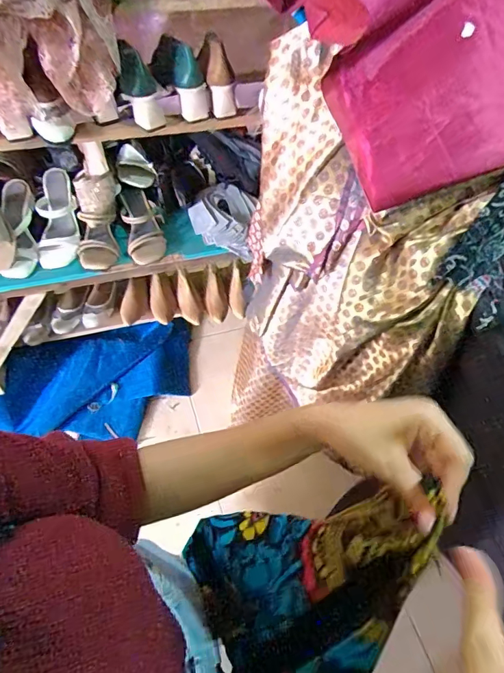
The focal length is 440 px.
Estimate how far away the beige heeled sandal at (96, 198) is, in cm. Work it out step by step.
Endpoints: (96, 142), (96, 270)
Physical size ≈ 28.9 cm
Size in pixels = 270 − 142 = 128 px
Depth = focal length × physical size ÷ size in pixels = 440 × 28.9 ÷ 128 = 99.3 cm
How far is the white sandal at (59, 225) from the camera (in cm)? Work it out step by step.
Endpoints: (55, 167), (60, 268)
Physical size ≈ 22.6 cm
Size in pixels = √((60 − 55)² + (268 − 167)²) = 101 px
Depth = focal length × physical size ÷ size in pixels = 440 × 22.6 ÷ 101 = 98.5 cm
